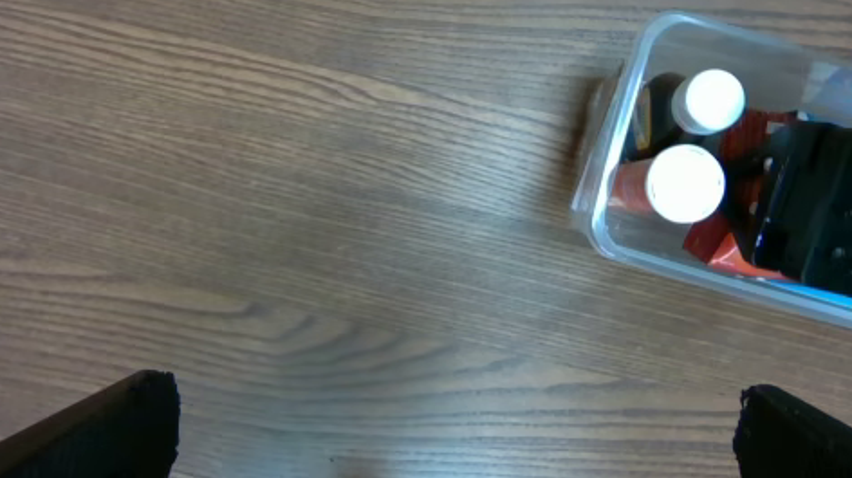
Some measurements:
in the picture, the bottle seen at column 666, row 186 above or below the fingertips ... Above.
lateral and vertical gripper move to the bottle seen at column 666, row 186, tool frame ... Right 3.7 inches, then down 1.5 inches.
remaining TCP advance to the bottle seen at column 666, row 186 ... 6.5 inches.
